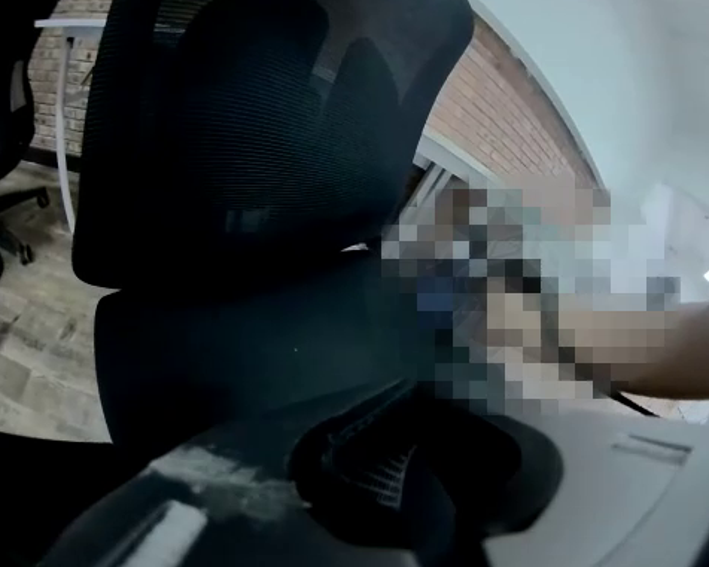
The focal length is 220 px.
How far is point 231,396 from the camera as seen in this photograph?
0.213m

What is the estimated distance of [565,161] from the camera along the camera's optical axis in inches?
40.79

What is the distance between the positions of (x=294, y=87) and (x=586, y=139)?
182.2 cm

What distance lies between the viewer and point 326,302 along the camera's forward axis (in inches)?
13.54

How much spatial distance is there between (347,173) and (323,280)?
6.77 inches

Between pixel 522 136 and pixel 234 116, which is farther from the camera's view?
pixel 522 136

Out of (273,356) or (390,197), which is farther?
(390,197)

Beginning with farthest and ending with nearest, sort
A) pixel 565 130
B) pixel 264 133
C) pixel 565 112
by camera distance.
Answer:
pixel 565 130 → pixel 565 112 → pixel 264 133

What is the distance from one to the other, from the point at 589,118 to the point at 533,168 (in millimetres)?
524

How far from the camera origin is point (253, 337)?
268mm

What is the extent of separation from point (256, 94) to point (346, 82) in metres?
0.111

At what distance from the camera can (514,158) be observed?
3.436 feet

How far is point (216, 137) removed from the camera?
0.618 ft

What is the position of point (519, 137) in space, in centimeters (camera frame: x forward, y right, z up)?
(94.8, 94.4, 89.1)

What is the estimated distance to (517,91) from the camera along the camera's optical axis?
2.476 feet

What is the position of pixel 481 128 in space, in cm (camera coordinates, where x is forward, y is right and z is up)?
(92.6, 65.4, 85.6)

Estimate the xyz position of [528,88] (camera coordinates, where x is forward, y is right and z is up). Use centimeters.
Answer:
(73.1, 88.6, 109.1)

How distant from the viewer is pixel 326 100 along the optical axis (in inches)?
8.82

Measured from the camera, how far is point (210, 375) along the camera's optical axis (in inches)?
8.65

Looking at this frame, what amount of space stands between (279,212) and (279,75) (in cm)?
15.7

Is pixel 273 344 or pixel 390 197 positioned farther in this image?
pixel 390 197

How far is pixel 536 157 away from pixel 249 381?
178.6cm

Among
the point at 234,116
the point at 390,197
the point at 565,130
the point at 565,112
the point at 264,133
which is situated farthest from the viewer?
the point at 565,130
